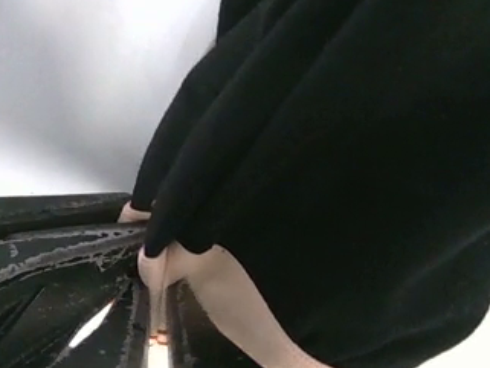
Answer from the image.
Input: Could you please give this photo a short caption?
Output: Gripper holding dark fabric
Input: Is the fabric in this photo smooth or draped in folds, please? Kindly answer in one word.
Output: Draped
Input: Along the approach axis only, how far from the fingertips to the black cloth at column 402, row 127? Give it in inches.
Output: Only counting the approach direction, the black cloth at column 402, row 127 is forward of the fingertip plane by 0.7 inches.
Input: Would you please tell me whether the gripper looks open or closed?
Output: Closed on the fabric
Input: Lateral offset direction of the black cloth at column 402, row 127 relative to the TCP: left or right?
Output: The side of the gripper that the black cloth at column 402, row 127 is on is the right.
